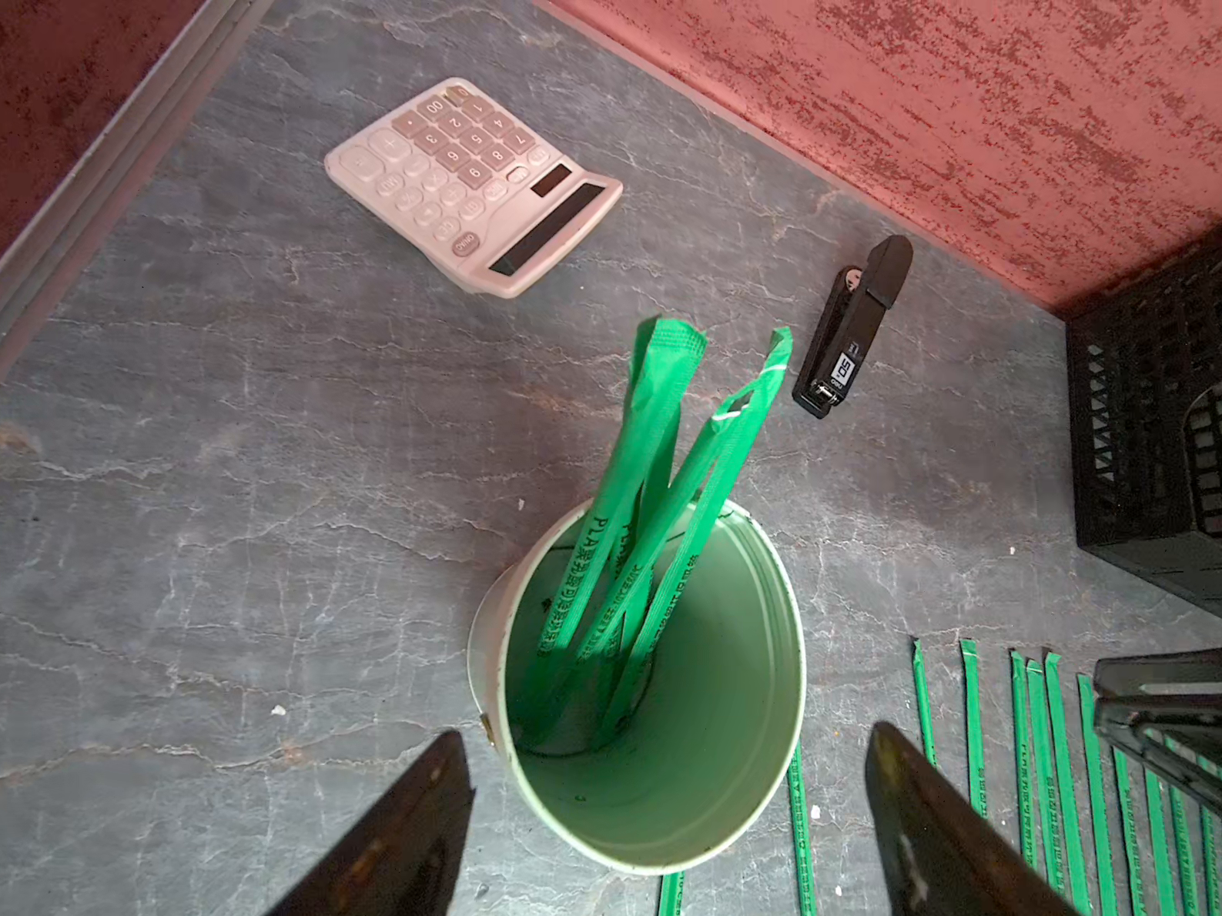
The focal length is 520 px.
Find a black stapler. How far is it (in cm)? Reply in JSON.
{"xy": [865, 290], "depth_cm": 40.6}
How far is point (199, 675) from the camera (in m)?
0.235
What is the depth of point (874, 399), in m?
0.445
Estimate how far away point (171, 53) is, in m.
0.332
